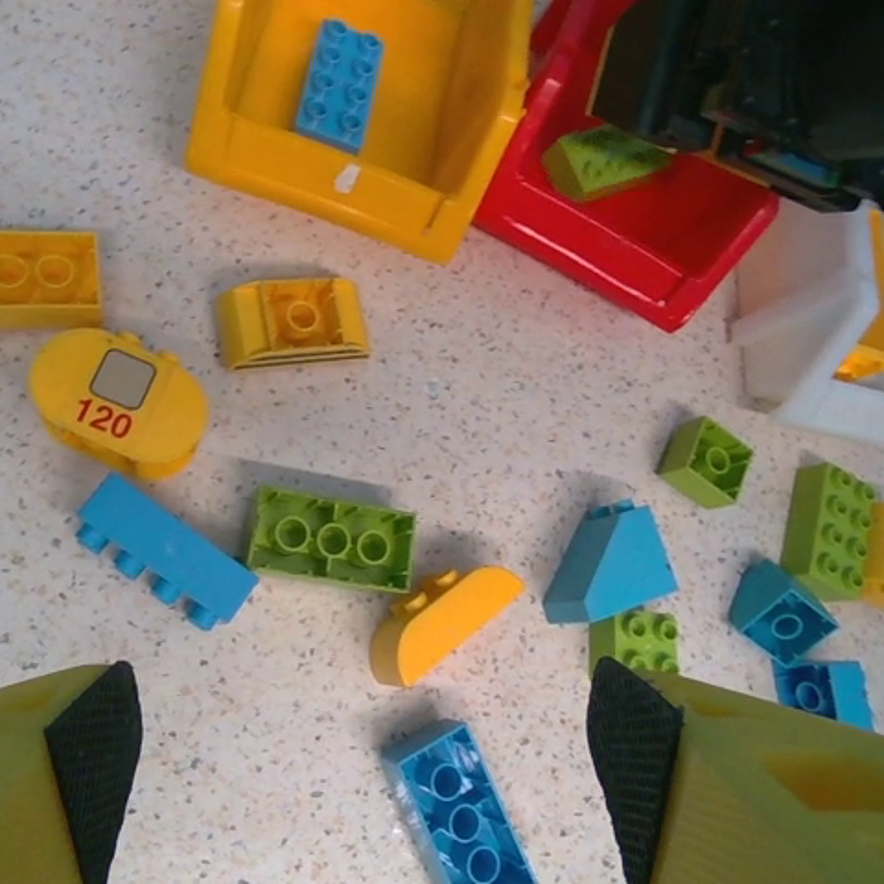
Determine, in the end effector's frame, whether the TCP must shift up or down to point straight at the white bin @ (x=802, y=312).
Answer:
To aim directly at the white bin @ (x=802, y=312), the end effector must shift, in its own frame, down.
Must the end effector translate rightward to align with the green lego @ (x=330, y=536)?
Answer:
no
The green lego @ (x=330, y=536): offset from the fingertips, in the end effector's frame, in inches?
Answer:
The TCP reaches the green lego @ (x=330, y=536) after a tool-frame translation of 0.6in to the left, 3.4in down and 6.5in forward.
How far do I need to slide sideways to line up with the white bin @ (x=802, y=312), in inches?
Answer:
The side offset from the fingertips to the white bin @ (x=802, y=312) works out to 8.3in to the right.
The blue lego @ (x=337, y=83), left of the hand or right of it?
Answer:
From the hand's current position, the blue lego @ (x=337, y=83) is to the left.
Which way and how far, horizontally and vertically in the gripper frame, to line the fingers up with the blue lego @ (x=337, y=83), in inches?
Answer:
To center the blue lego @ (x=337, y=83) on the tool axis, the gripper moves 0.6in to the left and 2.8in up.
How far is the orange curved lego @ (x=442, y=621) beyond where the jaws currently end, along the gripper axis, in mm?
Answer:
The orange curved lego @ (x=442, y=621) lies ahead of the gripper tips, along the gripper axis, by 141mm.
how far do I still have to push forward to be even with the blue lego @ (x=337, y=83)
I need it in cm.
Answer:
The blue lego @ (x=337, y=83) lies ahead of the gripper tips, along the gripper axis, by 29.8cm.
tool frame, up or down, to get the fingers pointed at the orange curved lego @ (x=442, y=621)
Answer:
In gripper coordinates, the vertical direction toward the orange curved lego @ (x=442, y=621) is down.
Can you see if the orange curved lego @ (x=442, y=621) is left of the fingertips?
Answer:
no
